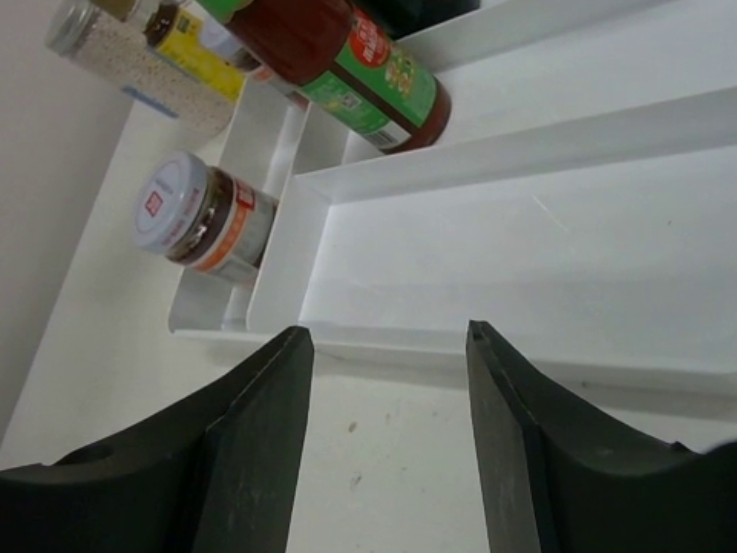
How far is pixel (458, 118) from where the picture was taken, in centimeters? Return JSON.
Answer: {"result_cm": 33.6}
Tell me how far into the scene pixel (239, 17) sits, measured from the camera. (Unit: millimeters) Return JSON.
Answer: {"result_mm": 267}
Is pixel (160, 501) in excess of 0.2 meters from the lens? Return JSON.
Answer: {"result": false}
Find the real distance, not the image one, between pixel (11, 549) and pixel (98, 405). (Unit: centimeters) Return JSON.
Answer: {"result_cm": 54.6}
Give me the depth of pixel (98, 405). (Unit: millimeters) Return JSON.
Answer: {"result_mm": 542}
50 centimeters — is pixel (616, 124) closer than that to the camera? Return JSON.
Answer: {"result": true}
